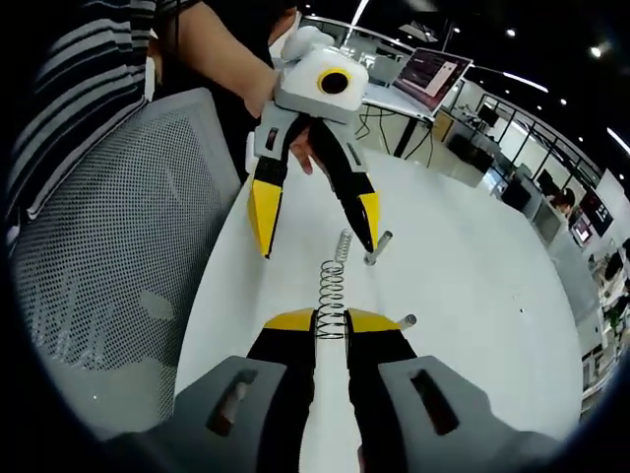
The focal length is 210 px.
When you look at this photo, can you tell me which of the two, the spot at [237, 195] or the spot at [425, 320], is positioned farther away from the camera that took it? Answer: The spot at [237, 195] is the more distant one.
What depth would a depth sensor at the camera report for the spot at [168, 142] (mm)? Answer: It's roughly 172 mm from the lens.
Is the spot at [317, 95] or the spot at [205, 242] the nearer one? Answer: The spot at [317, 95] is nearer.
the depth at the spot at [273, 110] (mm)? Answer: I'd estimate 153 mm.
If I drew a straight line from the spot at [205, 242] to the spot at [168, 142], how long would it be (mm)? Answer: Close to 139 mm.
How distant is the spot at [276, 113] from the spot at [237, 195] (mm)? Answer: I get 199 mm.
Please estimate how far the spot at [273, 110] lies from the spot at [317, 95]. I need it in mm. Answer: Approximately 39 mm.
